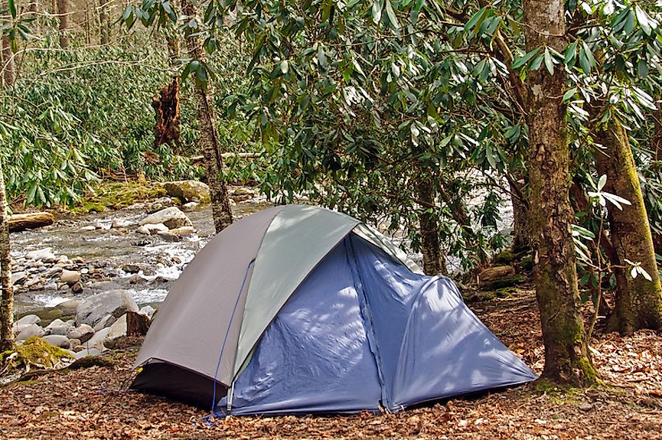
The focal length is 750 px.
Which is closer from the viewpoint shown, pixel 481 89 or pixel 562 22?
pixel 562 22

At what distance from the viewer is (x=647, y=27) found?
4.45m

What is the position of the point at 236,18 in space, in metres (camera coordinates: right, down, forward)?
(-0.81, -1.73, 6.33)

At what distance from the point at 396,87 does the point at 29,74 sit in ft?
45.8

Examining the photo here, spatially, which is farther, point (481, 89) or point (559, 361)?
point (481, 89)

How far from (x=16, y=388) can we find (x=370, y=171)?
367cm

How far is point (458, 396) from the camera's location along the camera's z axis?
524 cm

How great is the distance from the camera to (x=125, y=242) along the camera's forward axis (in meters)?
14.7

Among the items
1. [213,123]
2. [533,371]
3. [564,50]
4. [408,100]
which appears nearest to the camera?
[564,50]

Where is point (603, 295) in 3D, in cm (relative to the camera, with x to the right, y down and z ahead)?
(231, 64, 650)

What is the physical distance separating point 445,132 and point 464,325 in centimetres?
175

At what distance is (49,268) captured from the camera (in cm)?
1249

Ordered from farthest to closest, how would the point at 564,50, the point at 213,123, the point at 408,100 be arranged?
the point at 213,123, the point at 408,100, the point at 564,50

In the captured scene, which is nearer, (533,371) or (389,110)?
(533,371)

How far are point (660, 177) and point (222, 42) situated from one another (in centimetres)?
1089

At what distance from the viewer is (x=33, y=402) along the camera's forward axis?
5648 millimetres

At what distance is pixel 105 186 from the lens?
19050mm

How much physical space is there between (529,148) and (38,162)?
4274 mm

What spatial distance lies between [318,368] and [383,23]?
2.62 m

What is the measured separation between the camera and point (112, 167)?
18.6m

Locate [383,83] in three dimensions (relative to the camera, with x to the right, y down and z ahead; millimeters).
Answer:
(434, -1125, 6135)

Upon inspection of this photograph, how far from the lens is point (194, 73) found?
5819 mm

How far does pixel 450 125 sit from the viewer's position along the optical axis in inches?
249
